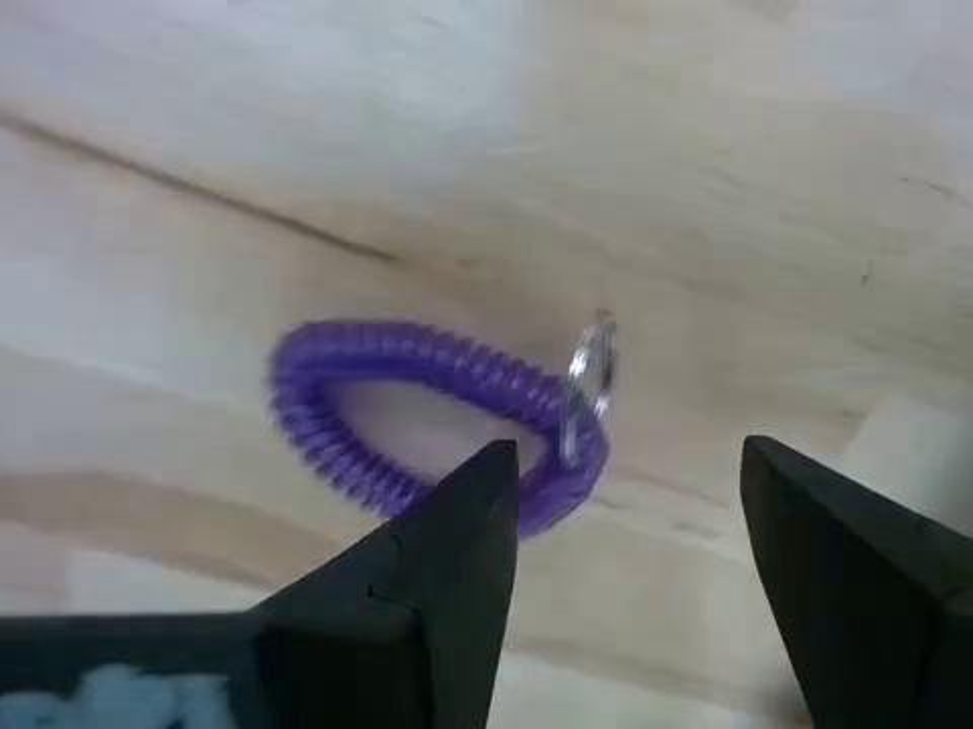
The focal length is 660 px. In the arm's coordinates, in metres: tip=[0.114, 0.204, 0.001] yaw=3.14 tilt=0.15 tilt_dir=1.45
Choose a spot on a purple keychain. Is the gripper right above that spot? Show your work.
Purple keychain: pixel (432, 424)
Going straight down, the gripper lands at: (640, 433)
Gap right in the image ≈ -0.037 m
Gap up in the image ≈ 0.002 m
Image right, in the arm's axes = (cos(yaw), sin(yaw)) = (cos(3.14), sin(3.14)) = (-1.000, 0.002)
Image up, in the arm's axes = (-sin(yaw), cos(yaw)) = (-0.002, -1.000)
Move = gap right * image right + gap up * image up = -0.037 * (-1.000, 0.002) + 0.002 * (-0.002, -1.000) = (0.037, -0.002) m
Goal = tip + move = (0.114, 0.204) + (0.037, -0.002) = (0.151, 0.202) m
Length of the move = sqrt(0.037^2 + (-0.002)^2) = 0.037 m
Lined up (within 0.02 m)? 0.037 >= 0.02, so no
